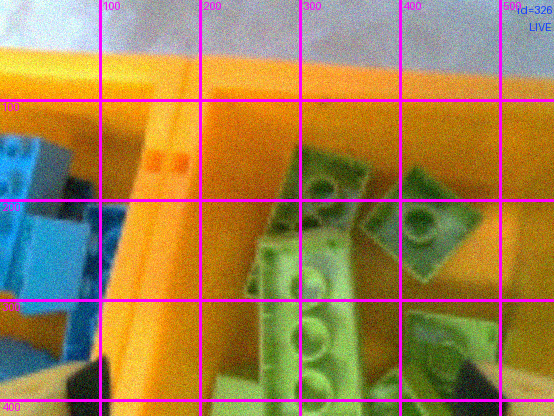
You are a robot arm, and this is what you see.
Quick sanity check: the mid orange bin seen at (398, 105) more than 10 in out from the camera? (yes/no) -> no
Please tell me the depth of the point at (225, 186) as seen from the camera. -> 6.5 in
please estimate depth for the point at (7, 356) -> 8.2 in
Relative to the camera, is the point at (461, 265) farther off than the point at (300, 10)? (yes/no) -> no
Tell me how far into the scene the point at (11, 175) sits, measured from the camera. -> 7.6 in
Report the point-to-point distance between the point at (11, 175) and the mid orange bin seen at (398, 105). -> 6.2 in
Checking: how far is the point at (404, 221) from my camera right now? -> 6.9 in
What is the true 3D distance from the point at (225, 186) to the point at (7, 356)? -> 5.2 in
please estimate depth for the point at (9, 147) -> 7.8 in
